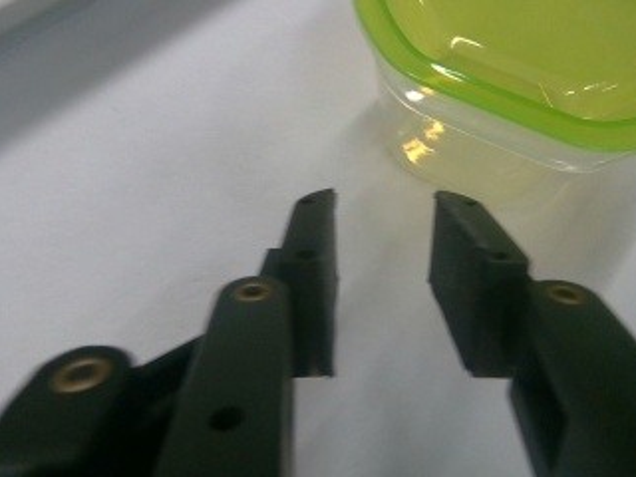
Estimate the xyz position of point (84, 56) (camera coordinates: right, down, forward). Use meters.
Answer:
(-0.093, -0.073, 0.181)

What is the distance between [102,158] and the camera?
16.2 cm

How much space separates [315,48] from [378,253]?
0.096m

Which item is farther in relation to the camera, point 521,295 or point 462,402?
point 462,402

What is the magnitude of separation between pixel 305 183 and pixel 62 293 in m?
0.085

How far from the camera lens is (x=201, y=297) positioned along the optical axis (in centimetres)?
14.1

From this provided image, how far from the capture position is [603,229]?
14.8 centimetres

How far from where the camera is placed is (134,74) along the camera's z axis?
0.177m

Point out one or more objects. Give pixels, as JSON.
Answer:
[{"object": "tub", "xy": [571, 68]}]

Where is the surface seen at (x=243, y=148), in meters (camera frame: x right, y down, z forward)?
(-0.027, -0.034, 0.163)

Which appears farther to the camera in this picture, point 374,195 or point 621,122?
point 374,195

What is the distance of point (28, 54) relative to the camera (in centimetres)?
18.1

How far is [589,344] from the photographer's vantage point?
6.0 cm

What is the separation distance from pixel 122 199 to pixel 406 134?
0.106 meters

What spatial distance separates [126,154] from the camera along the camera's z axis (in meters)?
0.162

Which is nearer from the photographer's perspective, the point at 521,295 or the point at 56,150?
the point at 521,295

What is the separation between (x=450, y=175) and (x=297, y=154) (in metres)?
0.058

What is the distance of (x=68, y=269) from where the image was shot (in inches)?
5.71
